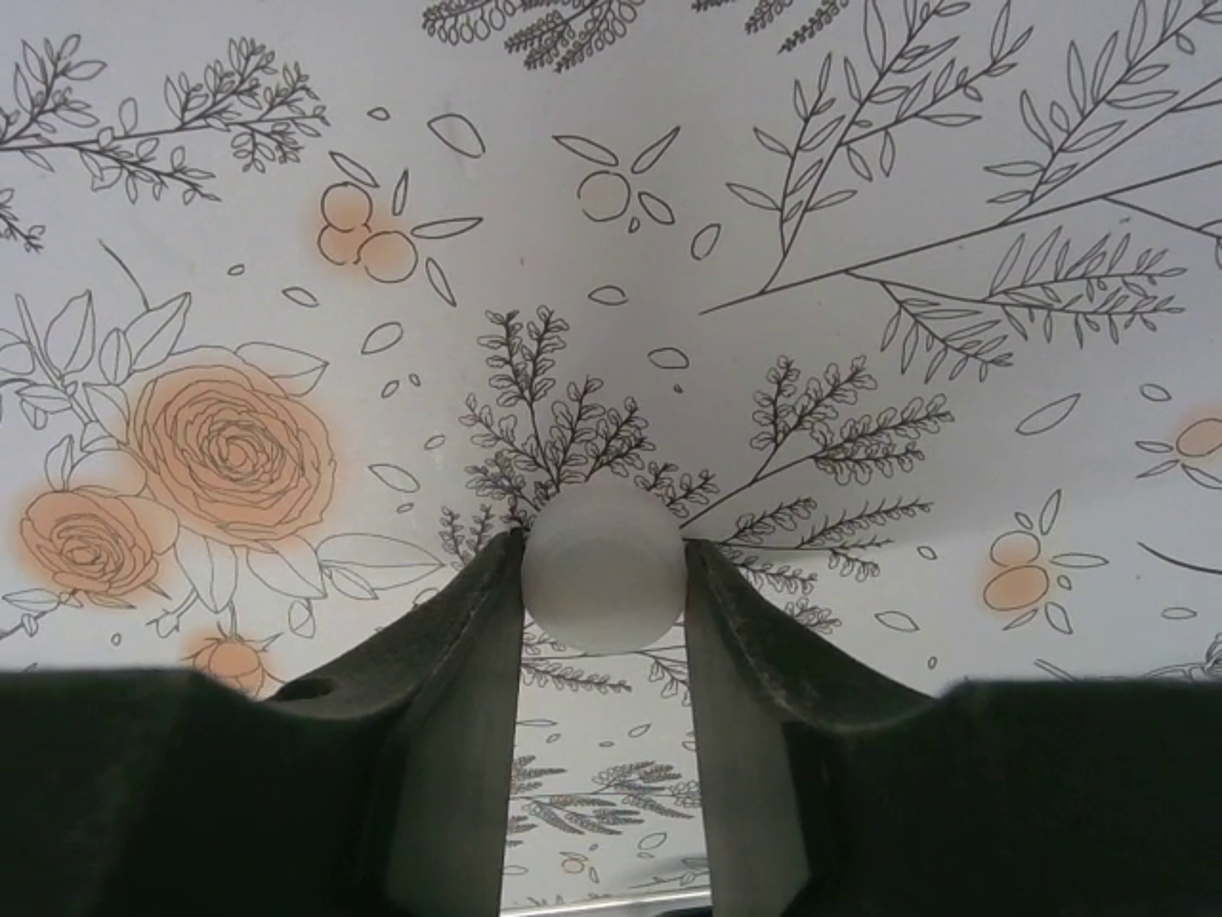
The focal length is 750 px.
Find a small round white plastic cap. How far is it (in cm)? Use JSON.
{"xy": [604, 572], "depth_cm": 13.5}
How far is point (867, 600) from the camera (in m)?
0.15
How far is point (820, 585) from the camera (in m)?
0.15
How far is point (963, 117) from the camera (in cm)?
11.2
